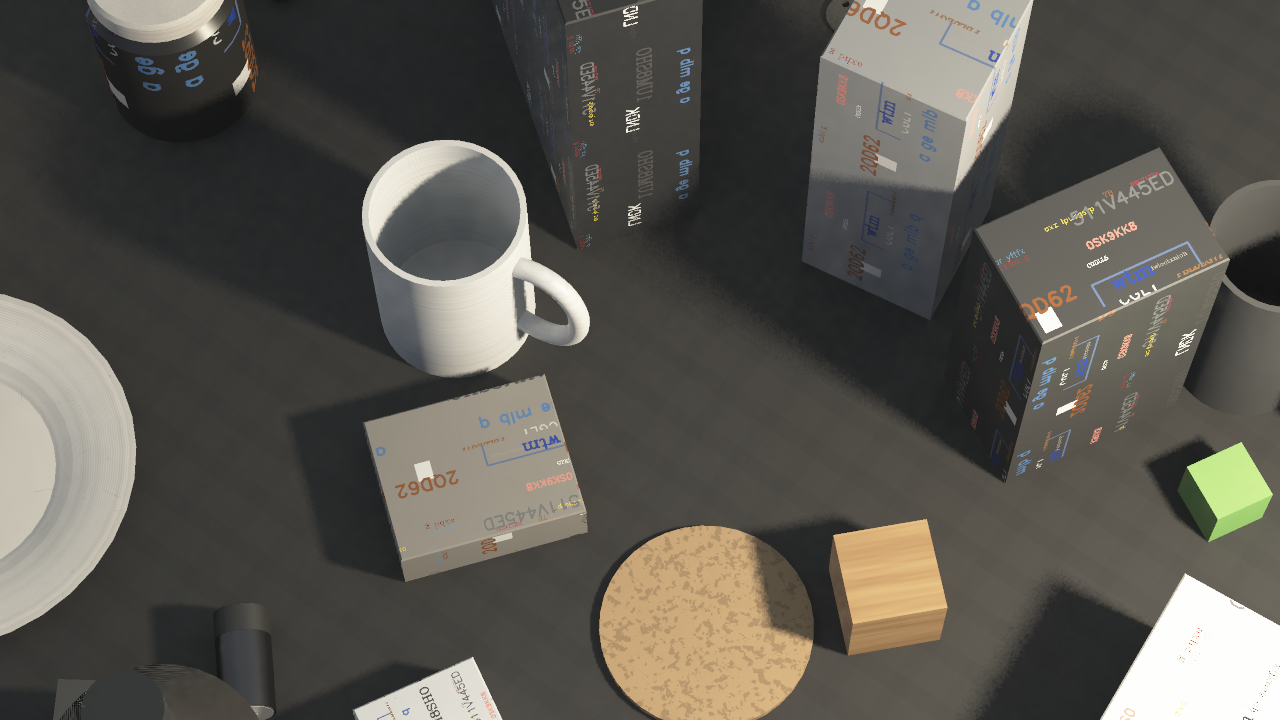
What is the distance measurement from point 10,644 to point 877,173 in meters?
0.458

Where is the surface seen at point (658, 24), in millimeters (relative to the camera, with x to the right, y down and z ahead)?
(8, -147, 1352)

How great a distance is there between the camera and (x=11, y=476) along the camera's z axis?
1.473 m

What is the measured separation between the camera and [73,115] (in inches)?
61.36

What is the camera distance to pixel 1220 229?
4.678 ft

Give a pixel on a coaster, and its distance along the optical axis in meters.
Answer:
(706, 626), 1.439 meters

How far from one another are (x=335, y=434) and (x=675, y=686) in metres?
0.207

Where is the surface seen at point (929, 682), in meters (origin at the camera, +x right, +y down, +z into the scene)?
(0.134, 0.149, 1.431)

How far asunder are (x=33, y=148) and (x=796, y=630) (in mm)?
456

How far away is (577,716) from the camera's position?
1.426m

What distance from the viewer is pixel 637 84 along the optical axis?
139.4cm

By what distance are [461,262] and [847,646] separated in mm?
271

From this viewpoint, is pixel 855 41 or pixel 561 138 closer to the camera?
pixel 855 41

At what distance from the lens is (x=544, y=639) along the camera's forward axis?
1.441m

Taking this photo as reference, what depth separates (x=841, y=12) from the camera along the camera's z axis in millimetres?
1576

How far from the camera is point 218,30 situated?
1473mm

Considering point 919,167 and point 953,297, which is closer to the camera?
point 919,167
